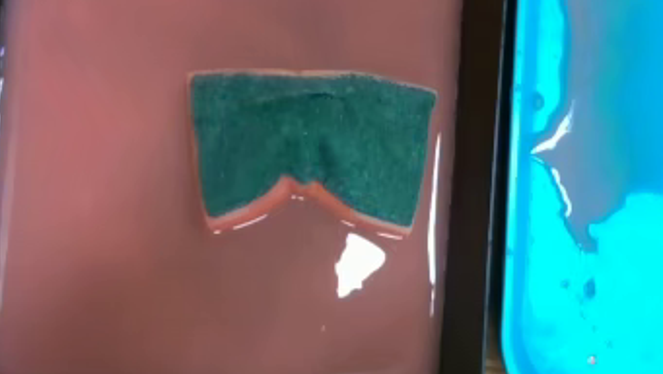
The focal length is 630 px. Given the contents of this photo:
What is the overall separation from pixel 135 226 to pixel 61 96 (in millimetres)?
55

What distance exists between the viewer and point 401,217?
231 mm

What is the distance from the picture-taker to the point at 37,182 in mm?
248

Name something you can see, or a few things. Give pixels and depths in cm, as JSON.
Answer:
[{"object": "sponge", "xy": [310, 145], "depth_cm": 22.9}]

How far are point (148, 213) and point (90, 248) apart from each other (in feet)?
0.080

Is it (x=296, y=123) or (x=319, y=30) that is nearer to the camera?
(x=296, y=123)

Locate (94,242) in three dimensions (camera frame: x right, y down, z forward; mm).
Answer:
(-87, 21, 247)

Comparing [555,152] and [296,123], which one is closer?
[296,123]

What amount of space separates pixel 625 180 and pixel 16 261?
241mm

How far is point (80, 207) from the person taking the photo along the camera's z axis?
0.812ft

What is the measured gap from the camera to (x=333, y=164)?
230 mm

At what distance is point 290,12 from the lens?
255mm

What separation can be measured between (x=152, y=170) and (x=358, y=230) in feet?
0.265

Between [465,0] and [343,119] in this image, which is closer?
[343,119]

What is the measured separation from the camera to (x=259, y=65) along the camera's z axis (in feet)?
0.830

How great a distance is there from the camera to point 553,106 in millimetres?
258

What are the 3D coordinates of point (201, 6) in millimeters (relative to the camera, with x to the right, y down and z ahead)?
(-48, -68, 254)

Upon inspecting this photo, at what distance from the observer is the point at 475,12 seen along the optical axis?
249mm
